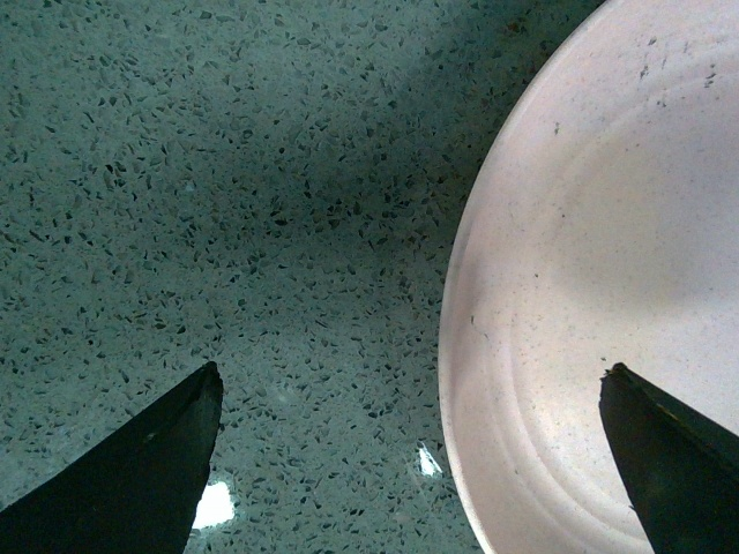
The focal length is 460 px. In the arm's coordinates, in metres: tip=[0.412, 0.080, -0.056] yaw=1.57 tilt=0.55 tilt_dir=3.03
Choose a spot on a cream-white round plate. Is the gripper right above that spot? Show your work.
Cream-white round plate: at (596, 254)
Going straight down, the gripper lands at: (388, 358)
Gap right in the picture ≈ 0.063 m
Gap up in the picture ≈ 0.032 m
Picture right, in the arm's axes = (cos(yaw), sin(yaw)) = (cos(1.57), sin(1.57)) = (0.001, 1.000)
Picture up, in the arm's axes = (-sin(yaw), cos(yaw)) = (-1.000, 0.001)
Move = gap right × picture right + gap up × picture up = 0.063 × (0.001, 1.000) + 0.032 × (-1.000, 0.001) = (-0.032, 0.063) m
Goal = tip + move = (0.412, 0.080) + (-0.032, 0.063) = (0.380, 0.143) m
Distance to move = √((-0.032)² + 0.063²) = 0.071 m
Lined up (within 0.02 m)? 0.071 ≥ 0.02, so no
